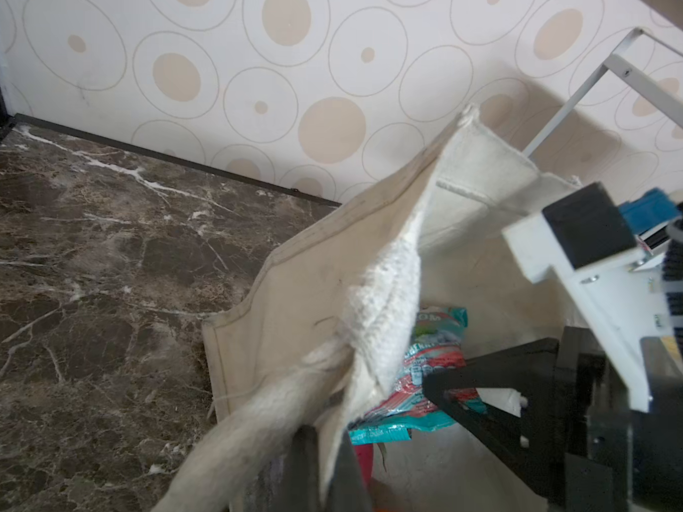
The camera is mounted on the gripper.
Q1. So how far away from us is the glossy teal packet located at (430, 366) in this picture? Tell me briefly.
A1. 23.9 cm or so.

Q2. Please tell me the depth of the strap handle located at (239, 450) as seen from the camera. Tell me briefly.
A2. The strap handle located at (239, 450) sits about 7.7 cm away.

Q3. Depth to the point at (522, 391), please. Tell me briefly.
A3. Approximately 18.6 cm.

Q4. For the point at (490, 181) and the point at (76, 112), whose distance to the camera is larger? Tell me briefly.
A4. Looks like the point at (76, 112).

